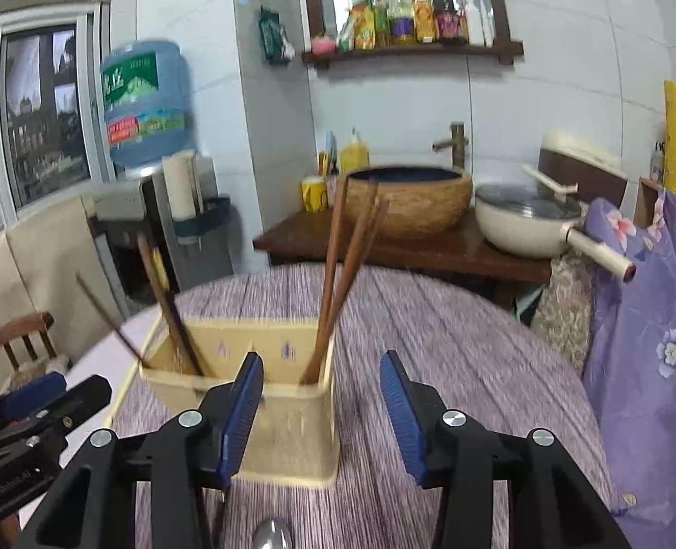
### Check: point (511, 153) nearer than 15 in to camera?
Nope.

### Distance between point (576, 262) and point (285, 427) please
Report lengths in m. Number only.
0.709

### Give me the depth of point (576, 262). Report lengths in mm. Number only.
570

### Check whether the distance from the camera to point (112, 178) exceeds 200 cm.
Nope.

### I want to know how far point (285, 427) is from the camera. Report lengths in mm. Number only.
200

